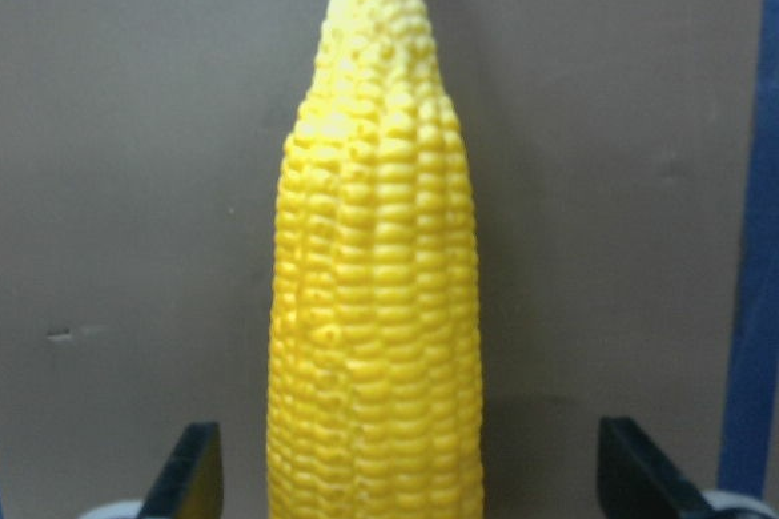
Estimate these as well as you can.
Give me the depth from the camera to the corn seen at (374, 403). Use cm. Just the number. 11.8
